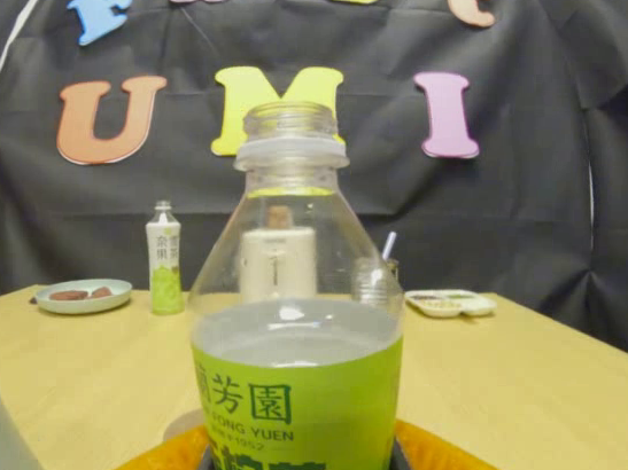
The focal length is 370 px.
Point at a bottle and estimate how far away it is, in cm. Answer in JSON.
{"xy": [297, 326], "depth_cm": 9.3}
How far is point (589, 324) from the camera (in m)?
0.801
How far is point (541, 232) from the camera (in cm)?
82.7
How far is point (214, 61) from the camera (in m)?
0.815
